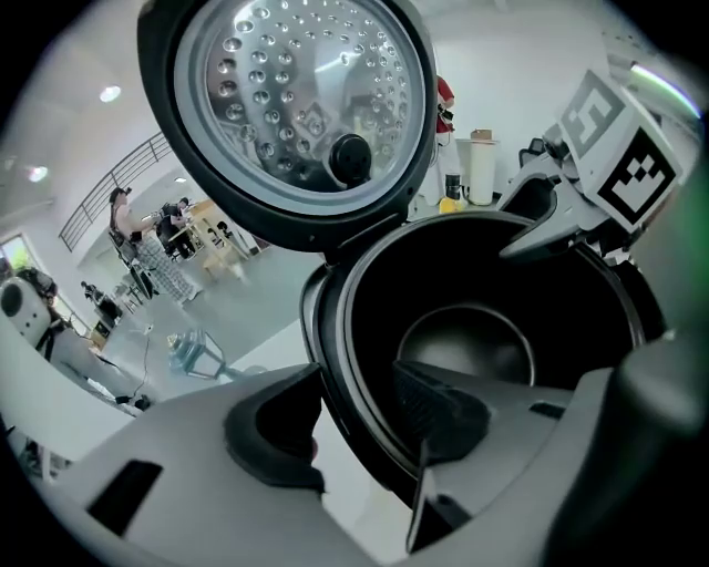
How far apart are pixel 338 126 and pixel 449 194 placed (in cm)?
33.2

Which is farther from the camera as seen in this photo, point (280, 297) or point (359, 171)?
point (280, 297)

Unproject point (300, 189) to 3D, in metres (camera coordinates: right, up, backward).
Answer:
(-0.043, 0.074, -0.120)

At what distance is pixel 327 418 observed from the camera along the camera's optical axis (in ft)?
0.692

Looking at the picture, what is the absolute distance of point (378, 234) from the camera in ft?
0.620

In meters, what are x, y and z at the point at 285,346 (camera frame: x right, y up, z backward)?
(-0.148, -0.136, -0.326)

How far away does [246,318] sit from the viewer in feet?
3.883

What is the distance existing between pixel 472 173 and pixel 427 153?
216.1cm

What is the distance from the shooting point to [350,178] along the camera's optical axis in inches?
5.63

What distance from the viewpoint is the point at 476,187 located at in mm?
1568

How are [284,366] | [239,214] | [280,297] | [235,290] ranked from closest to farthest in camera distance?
[239,214] → [284,366] → [280,297] → [235,290]

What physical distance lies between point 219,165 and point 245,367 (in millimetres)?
377

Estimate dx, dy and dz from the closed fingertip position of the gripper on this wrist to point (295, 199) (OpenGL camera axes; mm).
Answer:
(-54, 117, -8)

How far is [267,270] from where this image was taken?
5.185 ft

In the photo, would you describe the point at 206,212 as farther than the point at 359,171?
Yes

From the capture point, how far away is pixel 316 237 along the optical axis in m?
0.140

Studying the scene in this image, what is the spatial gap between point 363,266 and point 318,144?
0.352 feet

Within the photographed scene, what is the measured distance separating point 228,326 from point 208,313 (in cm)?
42.8

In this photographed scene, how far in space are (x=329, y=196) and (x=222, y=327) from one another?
62.03 inches

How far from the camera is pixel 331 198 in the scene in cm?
14.0

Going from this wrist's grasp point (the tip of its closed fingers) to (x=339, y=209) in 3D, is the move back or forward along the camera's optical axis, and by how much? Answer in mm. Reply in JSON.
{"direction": "forward", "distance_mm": 37}

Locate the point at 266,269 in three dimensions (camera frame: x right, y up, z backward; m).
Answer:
(-0.914, 0.127, -1.603)

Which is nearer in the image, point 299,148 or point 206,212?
point 299,148

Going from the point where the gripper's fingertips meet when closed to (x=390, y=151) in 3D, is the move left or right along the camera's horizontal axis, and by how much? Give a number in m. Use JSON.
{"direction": "right", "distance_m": 0.030}

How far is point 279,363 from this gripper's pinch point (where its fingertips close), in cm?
26.7

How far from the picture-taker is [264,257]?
70.94 inches

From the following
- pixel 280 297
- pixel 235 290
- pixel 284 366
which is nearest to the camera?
pixel 284 366
